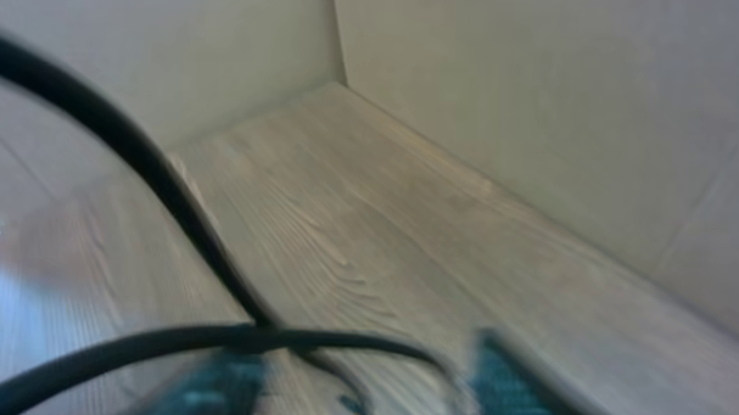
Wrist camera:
Input: Of the spot at pixel <380, 364> and the spot at pixel <35, 156>, which one is farther from the camera? Answer in a sentence.
Output: It's the spot at pixel <35, 156>.
Input: What is the depth value of the spot at pixel <52, 216>? Report lengths in millimeters. No need to be exact. Tell me briefly.
Output: 696 mm, roughly.
Input: checking depth order, the spot at pixel <639, 134> or the spot at pixel <297, 110> nearer the camera? Tell me briefly.
Output: Going with the spot at pixel <639, 134>.
Input: What is the depth value of the spot at pixel <695, 29>? Report lengths in millimeters. No need to be exact. Answer in a sentence.
Output: I'd estimate 304 mm.
Input: In this picture, how far from the camera is the spot at pixel <672, 351>? Report lengths in millimeters. No need to be exact. Answer in a sentence.
Output: I'd say 394 mm.
Input: I'm wondering how far the spot at pixel <380, 364> is from the spot at pixel <35, 156>. Report lengths in millimeters. No need to be exact. Answer in a sentence.
Output: My estimate is 691 mm.
